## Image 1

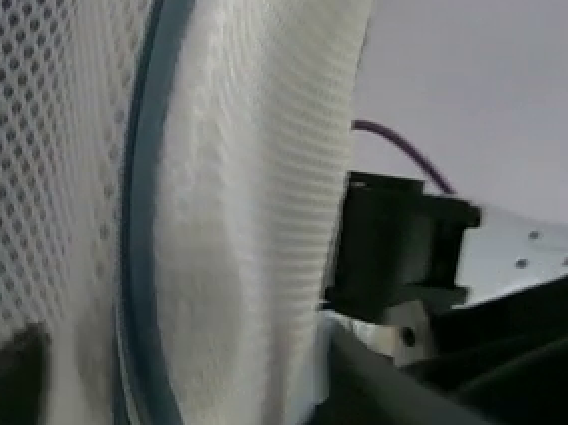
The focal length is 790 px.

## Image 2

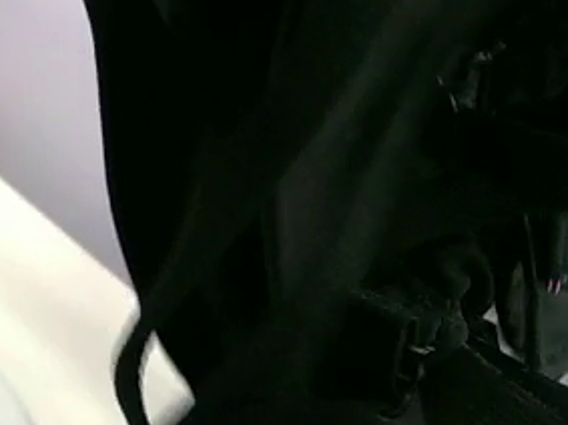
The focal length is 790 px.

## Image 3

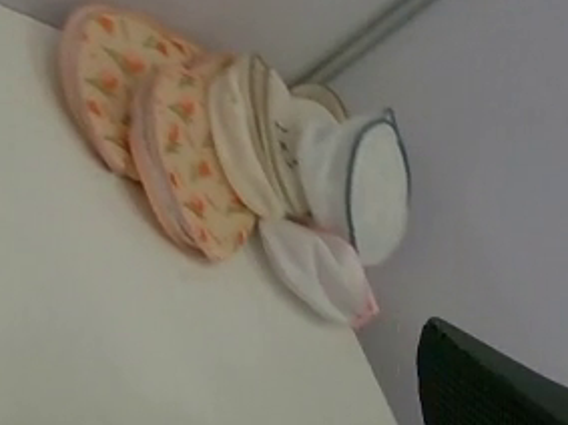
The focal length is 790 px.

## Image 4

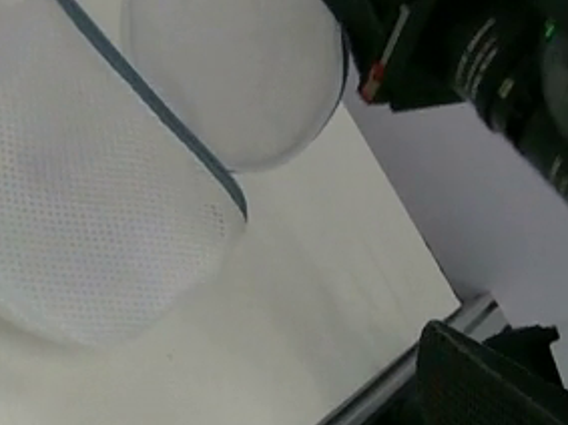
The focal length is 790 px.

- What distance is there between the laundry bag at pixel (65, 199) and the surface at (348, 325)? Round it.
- 35 cm.
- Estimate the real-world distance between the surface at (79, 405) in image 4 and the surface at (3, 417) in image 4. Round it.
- 5 cm.
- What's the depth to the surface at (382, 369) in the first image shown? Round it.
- 12 cm.
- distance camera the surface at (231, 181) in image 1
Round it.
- 15 cm.
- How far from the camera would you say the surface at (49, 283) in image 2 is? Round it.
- 69 cm.
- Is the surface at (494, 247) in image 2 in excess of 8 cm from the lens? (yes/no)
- Yes.
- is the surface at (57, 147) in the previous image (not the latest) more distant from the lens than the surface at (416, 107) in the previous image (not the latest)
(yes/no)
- No.
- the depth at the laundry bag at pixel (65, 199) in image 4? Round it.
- 36 cm.
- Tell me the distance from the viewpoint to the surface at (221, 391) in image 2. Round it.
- 13 cm.
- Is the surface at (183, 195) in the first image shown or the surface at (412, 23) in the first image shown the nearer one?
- The surface at (183, 195) in the first image shown.
